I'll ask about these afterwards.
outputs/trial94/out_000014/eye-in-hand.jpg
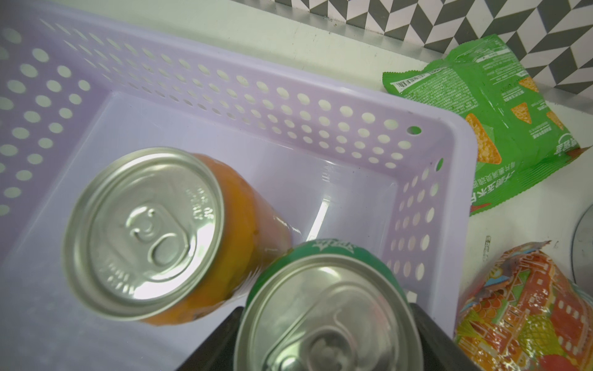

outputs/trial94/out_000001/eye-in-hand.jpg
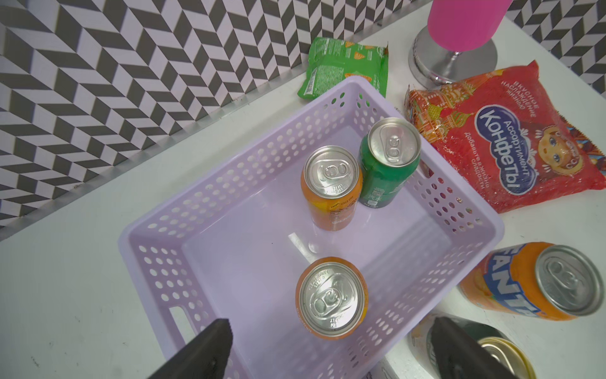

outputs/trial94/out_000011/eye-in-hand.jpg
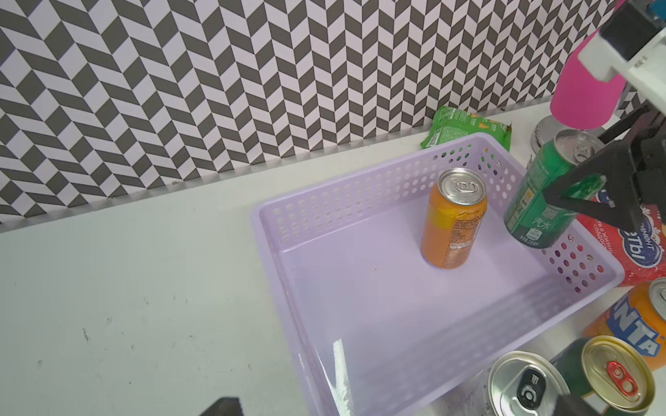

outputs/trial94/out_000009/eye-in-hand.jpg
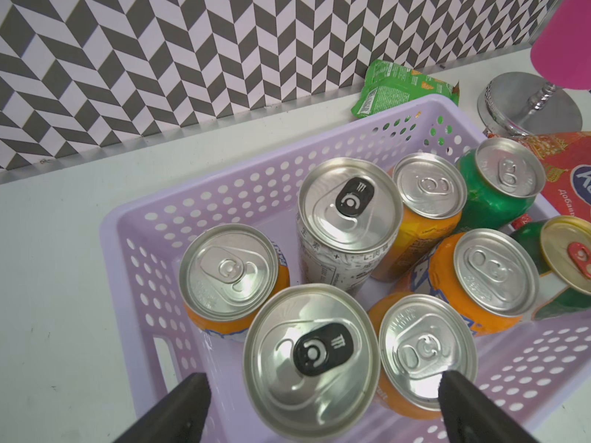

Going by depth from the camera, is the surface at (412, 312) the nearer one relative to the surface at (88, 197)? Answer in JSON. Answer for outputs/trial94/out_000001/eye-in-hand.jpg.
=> {"result": true}
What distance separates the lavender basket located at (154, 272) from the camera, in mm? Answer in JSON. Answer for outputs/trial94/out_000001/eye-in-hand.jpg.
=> {"result_mm": 236}
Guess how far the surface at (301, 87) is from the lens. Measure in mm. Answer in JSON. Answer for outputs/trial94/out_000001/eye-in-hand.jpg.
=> {"result_mm": 372}
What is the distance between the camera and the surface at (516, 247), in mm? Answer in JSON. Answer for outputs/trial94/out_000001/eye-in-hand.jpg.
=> {"result_mm": 216}
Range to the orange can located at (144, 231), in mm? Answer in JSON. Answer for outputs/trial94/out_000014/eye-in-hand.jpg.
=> {"result_mm": 76}
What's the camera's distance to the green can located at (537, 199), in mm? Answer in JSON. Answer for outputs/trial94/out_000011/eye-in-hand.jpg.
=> {"result_mm": 317}
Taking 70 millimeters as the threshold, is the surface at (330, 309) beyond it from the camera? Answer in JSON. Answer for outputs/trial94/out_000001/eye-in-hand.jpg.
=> {"result": true}
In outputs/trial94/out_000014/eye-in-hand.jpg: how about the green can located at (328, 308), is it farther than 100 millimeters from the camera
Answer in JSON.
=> {"result": false}
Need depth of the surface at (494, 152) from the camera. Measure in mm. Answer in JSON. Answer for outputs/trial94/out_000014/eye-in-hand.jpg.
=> {"result_mm": 172}
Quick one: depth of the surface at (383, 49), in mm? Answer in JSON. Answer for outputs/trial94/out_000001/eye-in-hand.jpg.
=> {"result_mm": 379}
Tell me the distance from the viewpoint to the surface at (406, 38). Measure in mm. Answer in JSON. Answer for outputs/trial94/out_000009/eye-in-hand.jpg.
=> {"result_mm": 380}
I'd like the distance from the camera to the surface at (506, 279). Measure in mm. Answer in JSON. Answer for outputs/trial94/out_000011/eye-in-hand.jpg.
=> {"result_mm": 395}
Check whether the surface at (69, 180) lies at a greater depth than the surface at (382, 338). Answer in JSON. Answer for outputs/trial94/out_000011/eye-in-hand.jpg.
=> {"result": true}
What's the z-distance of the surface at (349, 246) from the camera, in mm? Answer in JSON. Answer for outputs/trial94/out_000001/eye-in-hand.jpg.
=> {"result_mm": 305}
